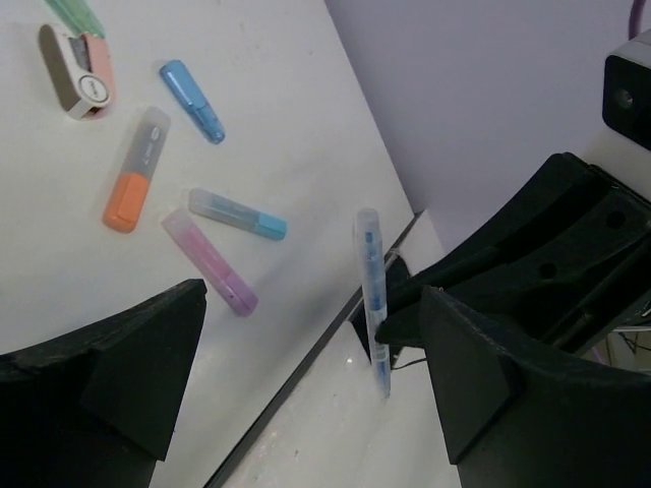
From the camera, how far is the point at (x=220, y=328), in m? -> Close to 0.361 meters.
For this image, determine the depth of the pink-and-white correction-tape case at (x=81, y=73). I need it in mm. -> Estimated at 285 millimeters.
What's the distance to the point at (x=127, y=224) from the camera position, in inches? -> 11.8 inches from the camera.
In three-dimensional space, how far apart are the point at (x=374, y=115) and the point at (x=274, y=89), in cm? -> Just about 31.7 centimeters.
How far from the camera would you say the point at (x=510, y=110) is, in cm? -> Its depth is about 67.2 centimeters.
